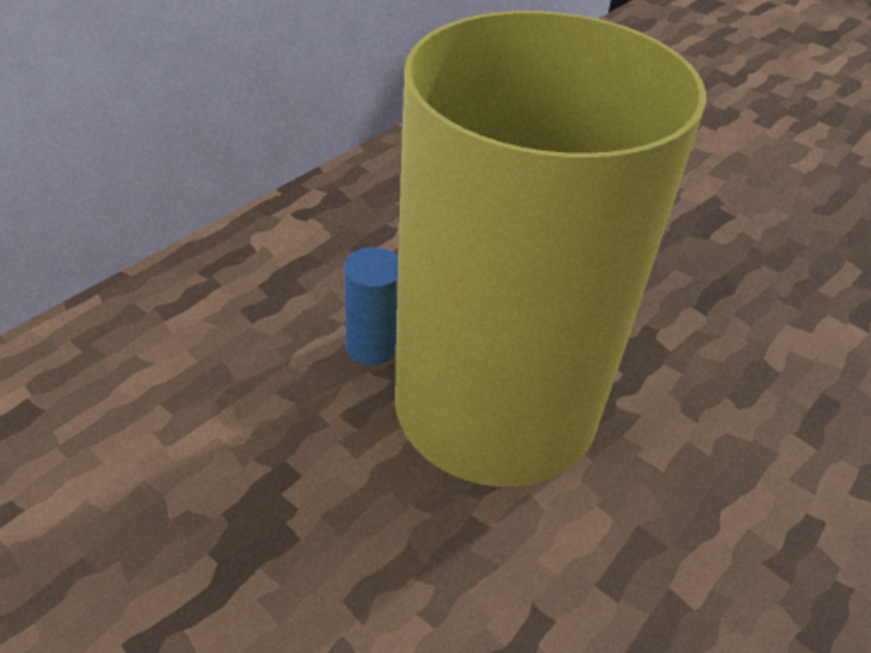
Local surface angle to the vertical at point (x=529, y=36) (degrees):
0
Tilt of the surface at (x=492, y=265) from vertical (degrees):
0
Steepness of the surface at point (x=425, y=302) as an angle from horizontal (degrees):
89
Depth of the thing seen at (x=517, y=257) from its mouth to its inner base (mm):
173
